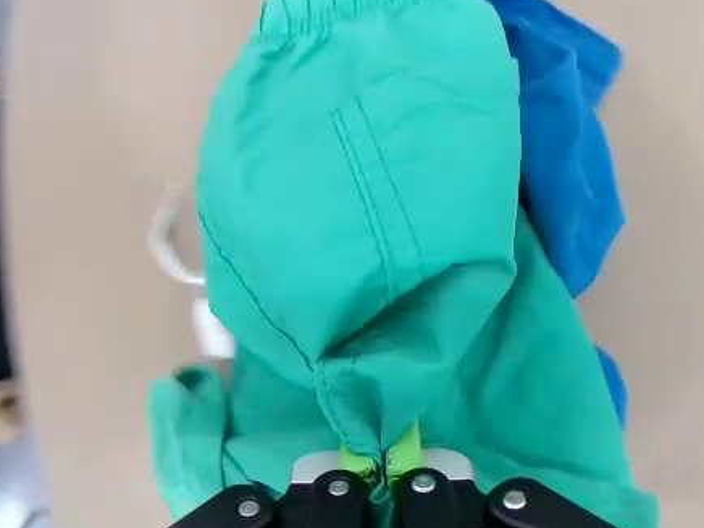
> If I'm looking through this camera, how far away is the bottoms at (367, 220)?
5.7 in
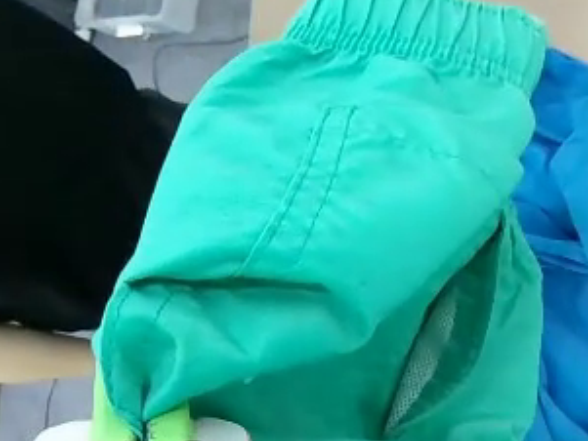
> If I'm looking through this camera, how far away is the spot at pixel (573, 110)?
23.1 in
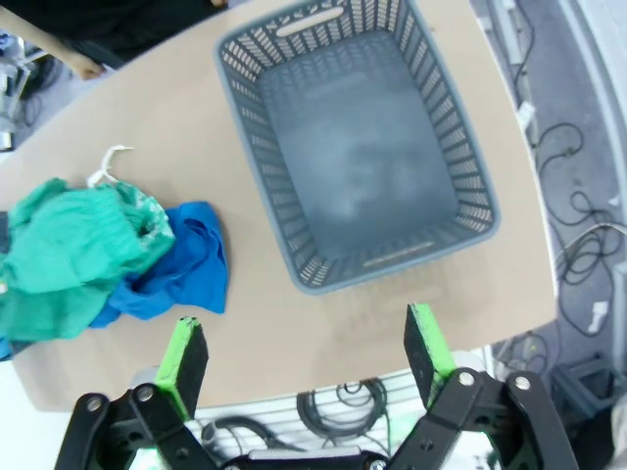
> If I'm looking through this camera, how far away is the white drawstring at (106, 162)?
20.1 in
